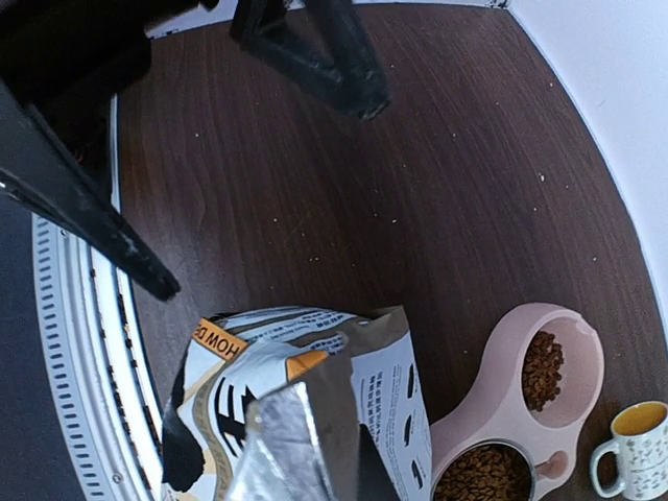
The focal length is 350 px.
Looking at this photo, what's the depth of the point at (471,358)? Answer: 0.350 meters
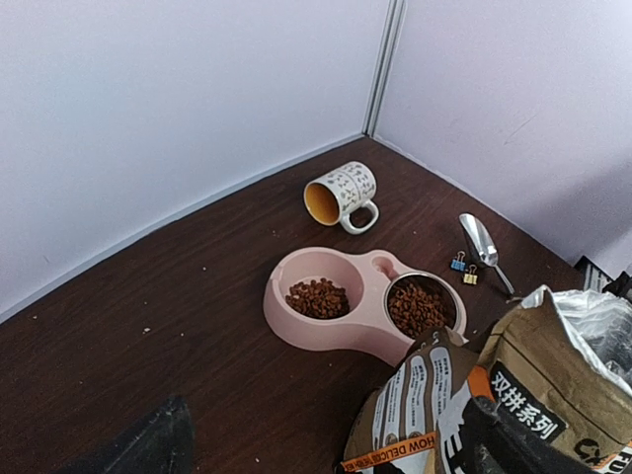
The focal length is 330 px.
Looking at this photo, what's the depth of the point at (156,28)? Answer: 0.372 meters
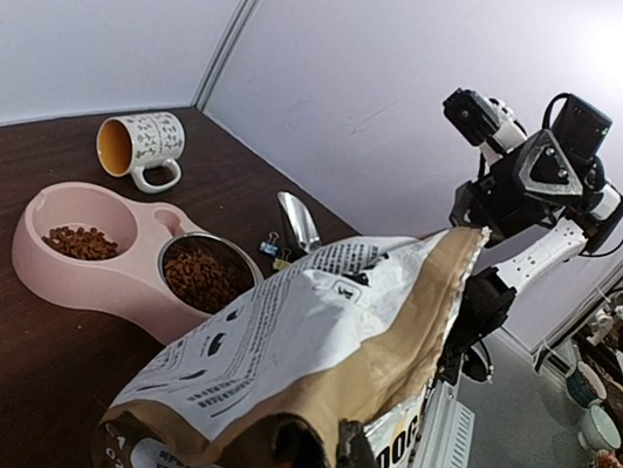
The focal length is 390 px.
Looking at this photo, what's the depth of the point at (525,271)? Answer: 0.557 meters
